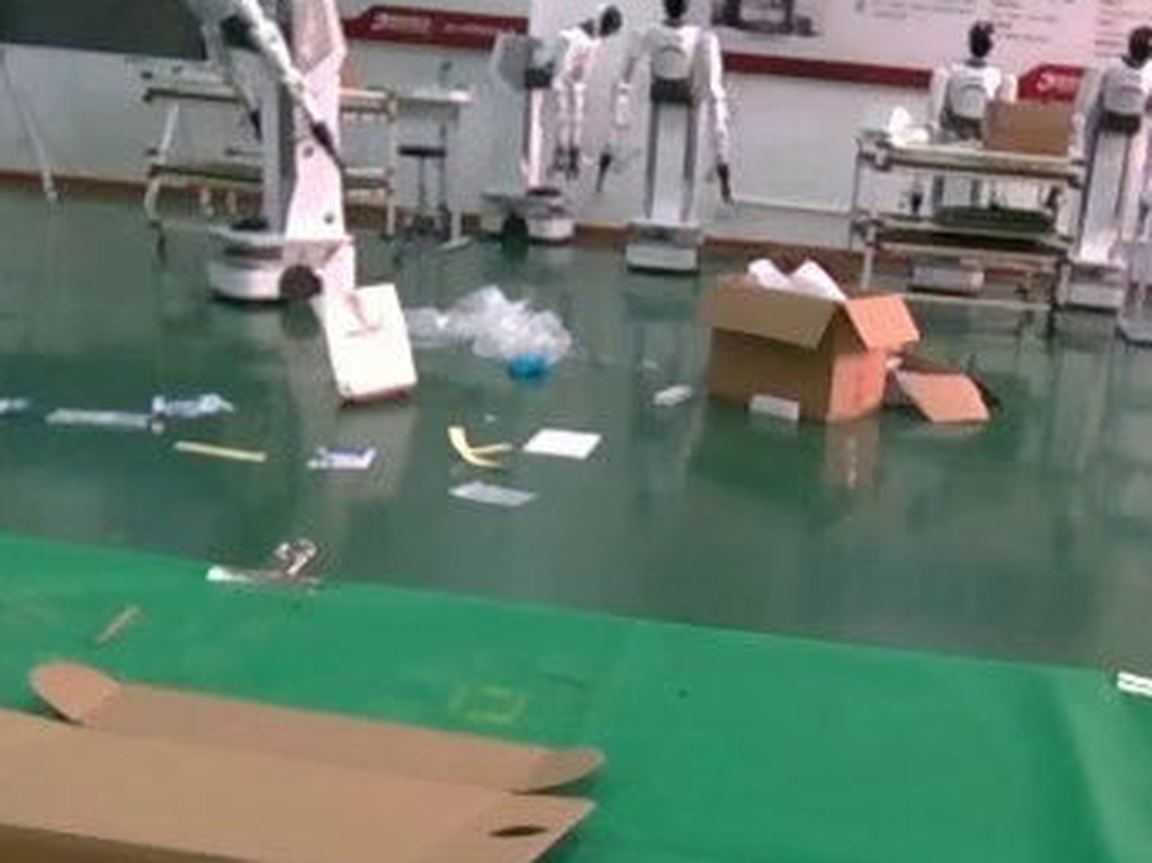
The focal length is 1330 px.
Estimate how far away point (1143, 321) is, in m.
6.275
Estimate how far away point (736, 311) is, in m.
4.358
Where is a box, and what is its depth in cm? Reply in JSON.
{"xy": [800, 348], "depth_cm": 438.1}
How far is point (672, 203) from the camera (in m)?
6.929
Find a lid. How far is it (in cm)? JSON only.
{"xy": [82, 696], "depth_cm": 69.4}
